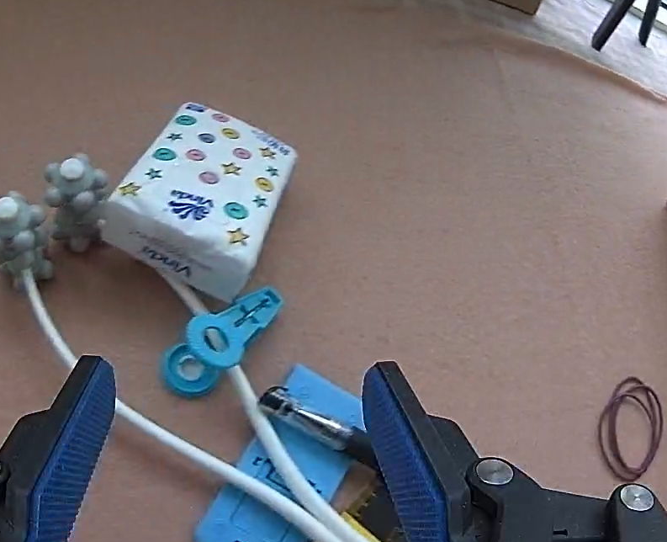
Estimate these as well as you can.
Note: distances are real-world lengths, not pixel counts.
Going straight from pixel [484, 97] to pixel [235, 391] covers 24.4 centimetres.
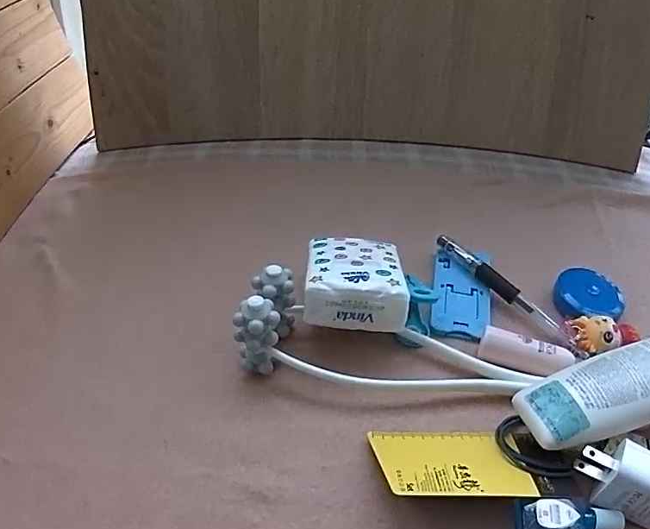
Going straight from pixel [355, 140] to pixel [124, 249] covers 23.7 centimetres.
